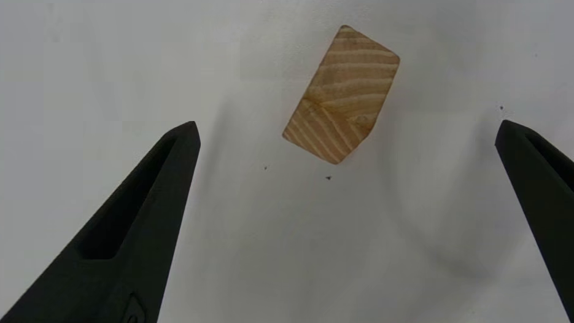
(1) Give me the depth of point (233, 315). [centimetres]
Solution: 18.8 centimetres.
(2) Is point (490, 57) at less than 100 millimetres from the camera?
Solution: No.
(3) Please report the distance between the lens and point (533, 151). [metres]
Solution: I'd say 0.096 metres.
